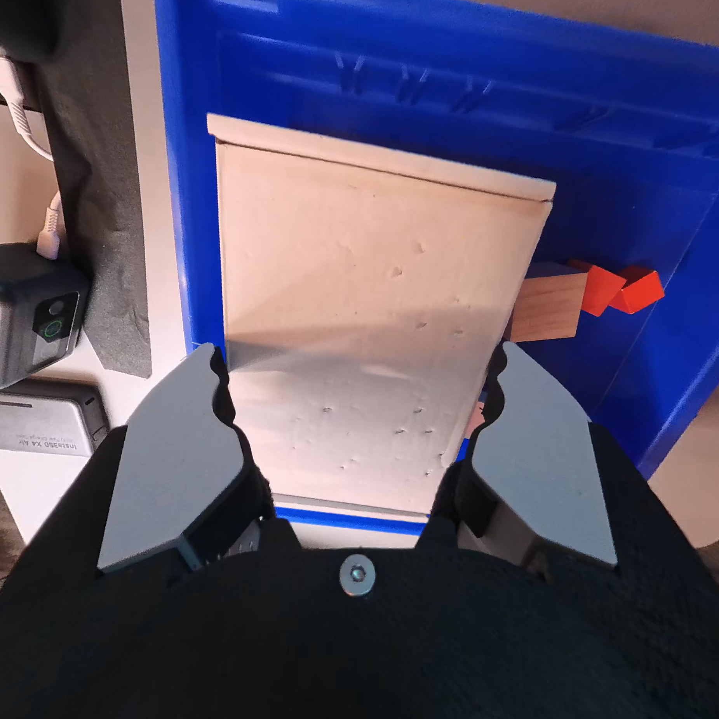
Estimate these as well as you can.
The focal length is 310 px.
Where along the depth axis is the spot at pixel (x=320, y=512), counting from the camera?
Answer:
The spot at pixel (x=320, y=512) sits 0.175 m from the camera.
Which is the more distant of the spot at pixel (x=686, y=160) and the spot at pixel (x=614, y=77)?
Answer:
Of the spot at pixel (x=686, y=160) and the spot at pixel (x=614, y=77), the one sitting further away is the spot at pixel (x=686, y=160).
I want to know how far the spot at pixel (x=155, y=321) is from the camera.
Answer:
The range from the camera to the spot at pixel (x=155, y=321) is 0.232 m.
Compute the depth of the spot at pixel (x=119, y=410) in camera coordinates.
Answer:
Relative to the camera, the spot at pixel (x=119, y=410) sits at a depth of 0.267 m.
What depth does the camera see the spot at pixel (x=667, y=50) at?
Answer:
The spot at pixel (x=667, y=50) appears at a camera distance of 0.087 m.
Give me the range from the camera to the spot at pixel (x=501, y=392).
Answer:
Seen from the camera, the spot at pixel (x=501, y=392) lies at a depth of 0.094 m.
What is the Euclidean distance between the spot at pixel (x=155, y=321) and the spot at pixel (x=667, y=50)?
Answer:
The 3D distance between the spot at pixel (x=155, y=321) and the spot at pixel (x=667, y=50) comes to 0.284 m.
